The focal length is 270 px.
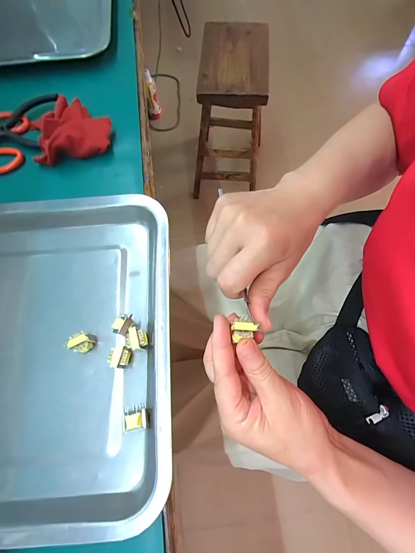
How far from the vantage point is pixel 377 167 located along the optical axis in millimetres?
281

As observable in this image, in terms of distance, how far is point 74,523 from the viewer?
0.187 m

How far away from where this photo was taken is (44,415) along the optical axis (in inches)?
9.12

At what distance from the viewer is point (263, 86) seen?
2.466 feet

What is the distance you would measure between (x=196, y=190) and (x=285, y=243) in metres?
0.993

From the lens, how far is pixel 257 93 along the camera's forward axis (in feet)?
2.478

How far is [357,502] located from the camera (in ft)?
0.605

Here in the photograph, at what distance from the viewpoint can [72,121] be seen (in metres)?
0.317

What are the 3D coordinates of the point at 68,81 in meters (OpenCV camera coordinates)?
(-0.185, -0.259, 0.370)

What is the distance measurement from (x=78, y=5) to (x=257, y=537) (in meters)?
1.334

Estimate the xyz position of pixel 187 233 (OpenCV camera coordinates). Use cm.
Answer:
(-8.0, -17.5, 110.7)

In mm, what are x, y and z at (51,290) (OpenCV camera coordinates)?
(-157, 15, 272)

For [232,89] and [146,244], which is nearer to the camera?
[146,244]

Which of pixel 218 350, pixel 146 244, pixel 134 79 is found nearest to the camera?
pixel 218 350

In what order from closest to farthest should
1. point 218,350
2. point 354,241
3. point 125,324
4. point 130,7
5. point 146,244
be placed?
point 218,350, point 125,324, point 146,244, point 354,241, point 130,7

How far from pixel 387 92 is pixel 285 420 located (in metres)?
0.336

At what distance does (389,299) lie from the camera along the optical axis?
0.699 ft

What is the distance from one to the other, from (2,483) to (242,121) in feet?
4.220

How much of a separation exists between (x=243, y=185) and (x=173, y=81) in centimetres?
71.8

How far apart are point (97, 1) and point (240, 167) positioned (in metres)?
0.651

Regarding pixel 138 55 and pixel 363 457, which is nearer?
pixel 363 457

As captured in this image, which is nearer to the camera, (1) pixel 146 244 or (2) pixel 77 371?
(2) pixel 77 371

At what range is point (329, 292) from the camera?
333mm
